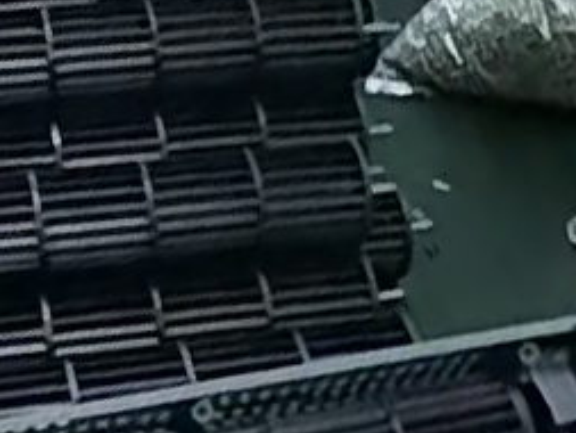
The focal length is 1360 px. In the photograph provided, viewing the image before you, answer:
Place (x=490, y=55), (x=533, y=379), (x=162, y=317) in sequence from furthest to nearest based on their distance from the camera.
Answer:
(x=490, y=55)
(x=162, y=317)
(x=533, y=379)

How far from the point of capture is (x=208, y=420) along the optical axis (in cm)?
44.3

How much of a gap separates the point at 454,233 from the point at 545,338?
0.173 m

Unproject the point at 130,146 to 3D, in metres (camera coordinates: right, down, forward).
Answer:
(-0.063, -0.028, 0.548)

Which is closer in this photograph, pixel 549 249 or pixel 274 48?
pixel 274 48

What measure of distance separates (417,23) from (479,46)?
4.1 cm

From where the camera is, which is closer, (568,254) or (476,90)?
(568,254)

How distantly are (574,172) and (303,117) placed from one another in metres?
0.156

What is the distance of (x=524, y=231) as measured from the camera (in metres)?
0.641

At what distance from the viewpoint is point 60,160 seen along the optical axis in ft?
1.779

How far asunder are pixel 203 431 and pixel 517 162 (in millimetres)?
281

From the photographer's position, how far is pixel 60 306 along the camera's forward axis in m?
0.515

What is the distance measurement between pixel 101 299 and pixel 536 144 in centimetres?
25.4

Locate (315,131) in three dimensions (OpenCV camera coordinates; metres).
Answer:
(0.011, -0.035, 0.562)

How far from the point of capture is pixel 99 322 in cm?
52.2

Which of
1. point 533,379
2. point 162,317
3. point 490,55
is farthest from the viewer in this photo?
point 490,55

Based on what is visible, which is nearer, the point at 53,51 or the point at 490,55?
the point at 53,51

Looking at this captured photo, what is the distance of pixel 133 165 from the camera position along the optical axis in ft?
1.740

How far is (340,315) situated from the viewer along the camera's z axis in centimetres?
54.3

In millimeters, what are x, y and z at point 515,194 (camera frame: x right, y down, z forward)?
(106, -10, 654)

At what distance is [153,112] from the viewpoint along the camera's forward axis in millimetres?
549

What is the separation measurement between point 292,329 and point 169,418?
0.340 feet

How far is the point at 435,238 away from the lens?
0.641 m
